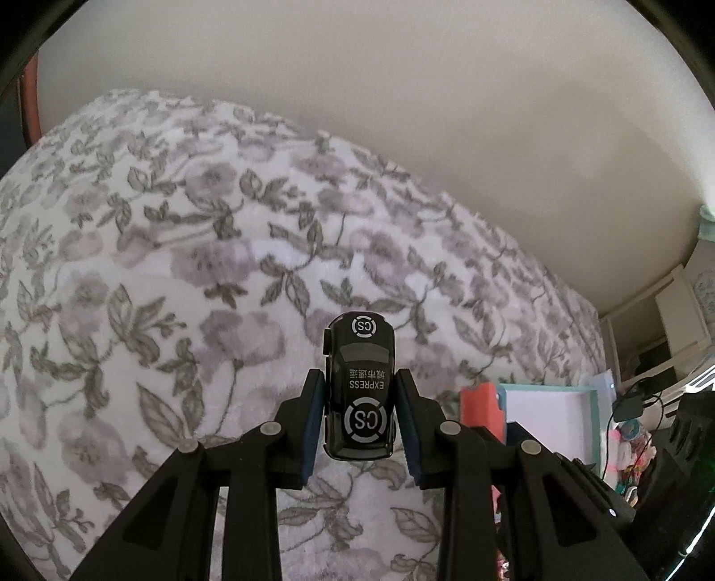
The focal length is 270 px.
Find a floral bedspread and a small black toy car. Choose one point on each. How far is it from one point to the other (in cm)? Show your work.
Floral bedspread: pixel (156, 268), depth ≈ 18.4 cm
Small black toy car: pixel (360, 389), depth ≈ 11.0 cm
Offset in the image plane ≈ 18.2 cm
Depth offset = 18.4 - 11.0 = 7.4 cm
Straight-line distance = sqrt(offset in the image plane^2 + depth offset^2) = sqrt(18.2^2 + 7.4^2) = 19.6 cm
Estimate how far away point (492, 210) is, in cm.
42.6
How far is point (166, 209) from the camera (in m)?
0.215
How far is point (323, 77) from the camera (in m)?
0.308
